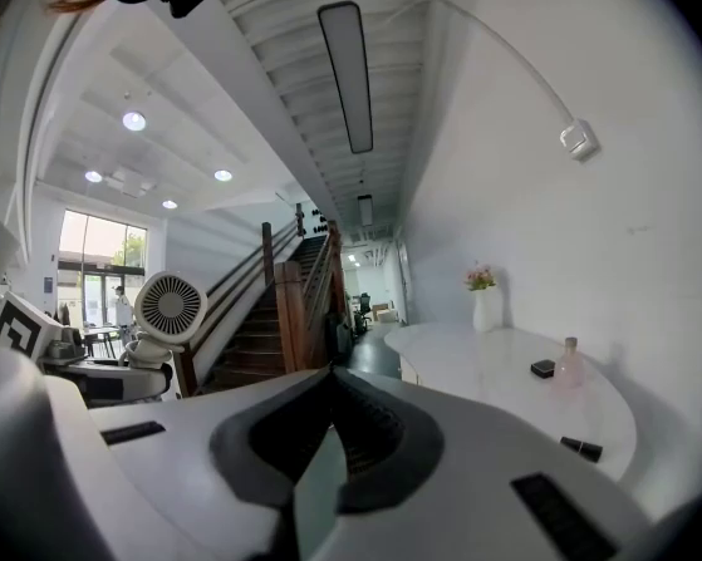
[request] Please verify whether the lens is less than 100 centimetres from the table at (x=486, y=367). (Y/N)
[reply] Y
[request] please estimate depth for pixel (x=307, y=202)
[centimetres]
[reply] 661 centimetres, roughly.
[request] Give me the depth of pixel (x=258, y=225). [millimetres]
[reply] I'd say 3406 millimetres.
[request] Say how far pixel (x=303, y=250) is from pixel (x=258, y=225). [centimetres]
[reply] Around 145 centimetres.
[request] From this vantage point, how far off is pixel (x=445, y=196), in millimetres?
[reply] Somewhere near 1327 millimetres.
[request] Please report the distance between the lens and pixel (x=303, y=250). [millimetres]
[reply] Roughly 4670 millimetres.
